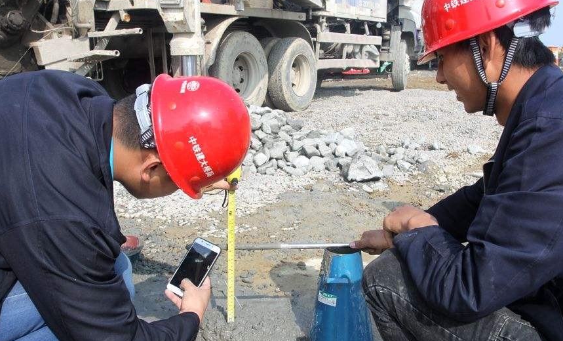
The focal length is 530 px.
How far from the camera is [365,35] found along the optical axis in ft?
37.8

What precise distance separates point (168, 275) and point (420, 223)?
1.95 meters

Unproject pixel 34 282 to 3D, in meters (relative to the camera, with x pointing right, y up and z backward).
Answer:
(-0.68, -0.31, -1.47)

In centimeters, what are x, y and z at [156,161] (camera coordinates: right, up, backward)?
(-39, 3, -166)

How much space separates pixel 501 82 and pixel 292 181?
11.7 feet

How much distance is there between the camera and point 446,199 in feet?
7.45

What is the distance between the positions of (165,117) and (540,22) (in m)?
1.25

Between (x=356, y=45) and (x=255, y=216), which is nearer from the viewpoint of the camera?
(x=255, y=216)

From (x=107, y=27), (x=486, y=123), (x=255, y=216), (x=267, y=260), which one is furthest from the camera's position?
(x=486, y=123)

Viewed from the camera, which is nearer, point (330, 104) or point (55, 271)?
point (55, 271)

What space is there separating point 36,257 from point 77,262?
0.34ft

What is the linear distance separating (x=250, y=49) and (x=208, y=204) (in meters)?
3.93

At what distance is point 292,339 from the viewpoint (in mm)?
2603

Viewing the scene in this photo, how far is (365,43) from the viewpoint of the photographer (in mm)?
11492

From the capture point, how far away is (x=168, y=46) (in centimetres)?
768

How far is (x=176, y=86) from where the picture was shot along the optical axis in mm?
1665

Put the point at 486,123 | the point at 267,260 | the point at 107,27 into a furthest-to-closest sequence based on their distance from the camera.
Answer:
1. the point at 486,123
2. the point at 107,27
3. the point at 267,260

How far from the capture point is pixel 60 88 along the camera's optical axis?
163 centimetres

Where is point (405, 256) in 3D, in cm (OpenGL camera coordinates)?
(41, -29, -176)

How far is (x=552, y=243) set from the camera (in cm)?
141

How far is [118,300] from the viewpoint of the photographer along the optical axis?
1.59 metres

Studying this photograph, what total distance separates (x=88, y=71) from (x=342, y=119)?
3.69 m
